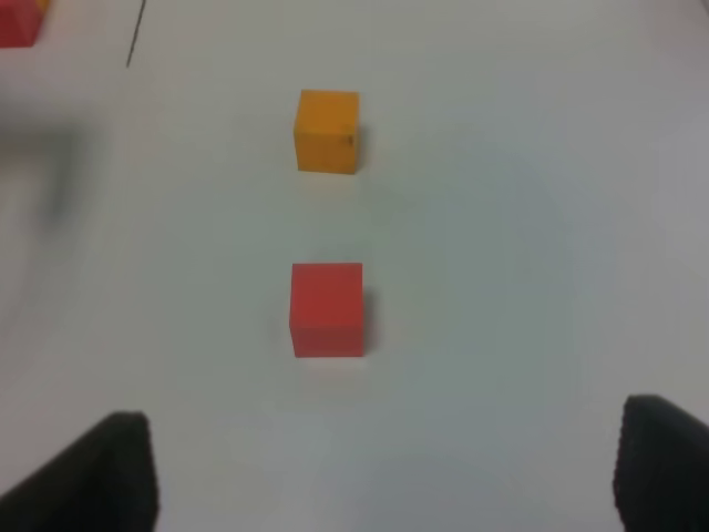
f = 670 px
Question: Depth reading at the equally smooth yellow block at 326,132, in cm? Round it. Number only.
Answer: 45

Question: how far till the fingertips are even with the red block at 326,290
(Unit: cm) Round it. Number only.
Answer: 24

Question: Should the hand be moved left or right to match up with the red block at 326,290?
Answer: left

